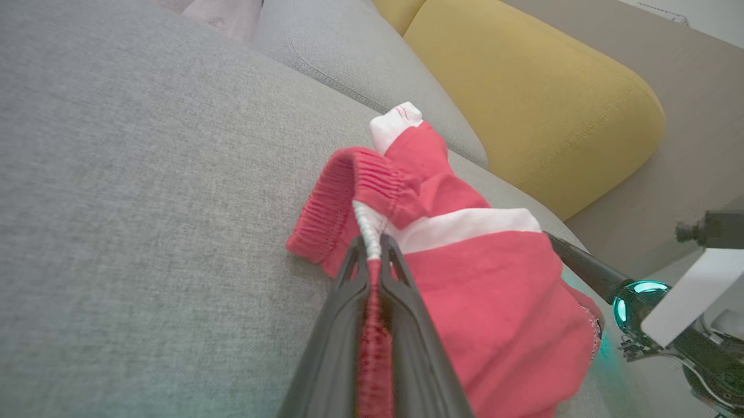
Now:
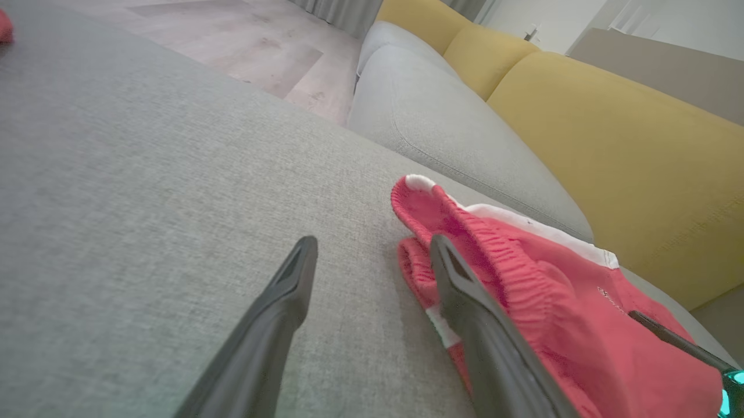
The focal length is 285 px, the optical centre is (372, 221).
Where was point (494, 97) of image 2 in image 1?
[410, 30]
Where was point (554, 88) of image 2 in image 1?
[463, 21]
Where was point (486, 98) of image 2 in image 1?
[402, 31]
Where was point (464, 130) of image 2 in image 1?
[368, 55]
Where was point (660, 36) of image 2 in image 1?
out of view
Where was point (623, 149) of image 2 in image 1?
[516, 80]
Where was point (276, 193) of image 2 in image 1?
[101, 68]
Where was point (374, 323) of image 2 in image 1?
[208, 180]
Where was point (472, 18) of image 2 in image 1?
out of view
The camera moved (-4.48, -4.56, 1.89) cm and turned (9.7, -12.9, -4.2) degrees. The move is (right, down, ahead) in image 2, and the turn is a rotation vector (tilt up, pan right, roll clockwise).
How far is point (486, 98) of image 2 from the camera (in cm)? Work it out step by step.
In image 1: (402, 31)
Lens distortion: small
Corrected for the turn = (402, 31) rotated by (-9.7, 12.9, 4.2) degrees = (476, 91)
Parallax in x = 476 - 486 = -10 px
Pixels from centre = 476 - 372 = 104 px
Depth = (focal length * move right - pixels from centre * move ahead) / parallax = (285 * (-4.48) - 104 * 1.89) / (-10) = (-1276.8 - 196.56) / (-10) = -1473.36 / (-10) = 147.3 cm
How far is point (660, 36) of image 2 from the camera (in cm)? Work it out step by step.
In image 1: out of view, so can't triangulate
Depth by eye: about 127.5 cm
